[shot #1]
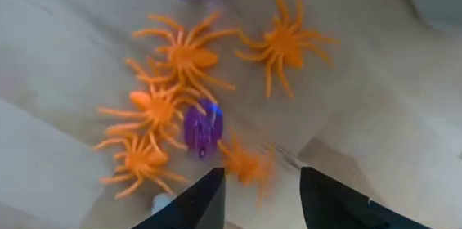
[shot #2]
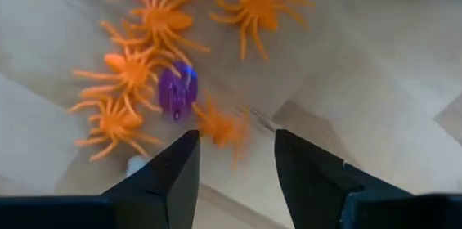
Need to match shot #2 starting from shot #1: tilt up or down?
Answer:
down
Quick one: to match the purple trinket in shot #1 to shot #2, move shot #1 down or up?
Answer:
up
